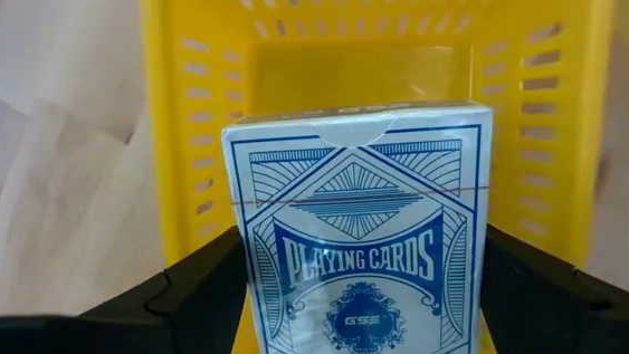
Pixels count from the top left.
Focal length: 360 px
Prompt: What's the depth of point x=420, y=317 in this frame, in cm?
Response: 9.4

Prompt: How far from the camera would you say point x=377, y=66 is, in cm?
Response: 14.0

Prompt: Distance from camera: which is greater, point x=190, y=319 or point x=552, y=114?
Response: point x=552, y=114

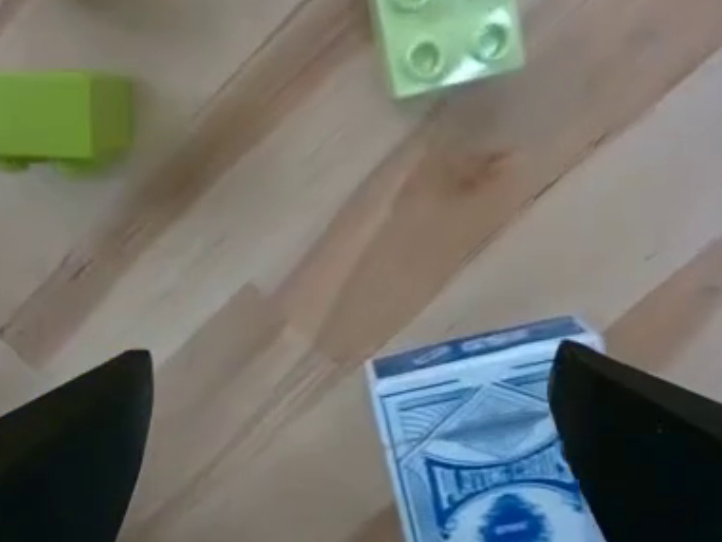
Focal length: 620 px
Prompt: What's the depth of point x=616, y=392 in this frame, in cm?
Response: 9.1

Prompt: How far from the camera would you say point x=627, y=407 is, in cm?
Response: 8.8

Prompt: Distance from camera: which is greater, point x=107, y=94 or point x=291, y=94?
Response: point x=291, y=94

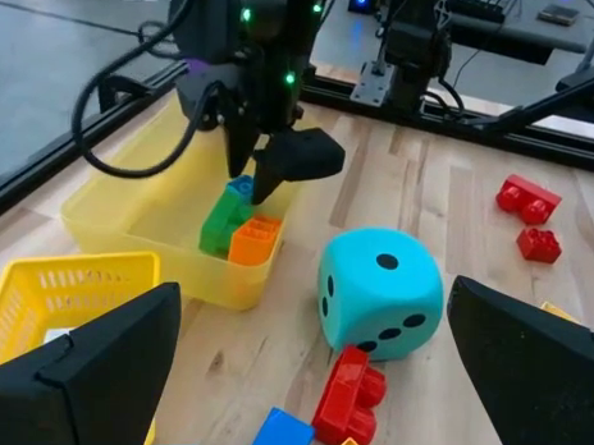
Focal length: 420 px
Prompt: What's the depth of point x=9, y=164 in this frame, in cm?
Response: 194.1

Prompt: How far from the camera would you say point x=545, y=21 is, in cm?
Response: 104.1

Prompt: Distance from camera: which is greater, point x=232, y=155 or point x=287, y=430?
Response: point x=232, y=155

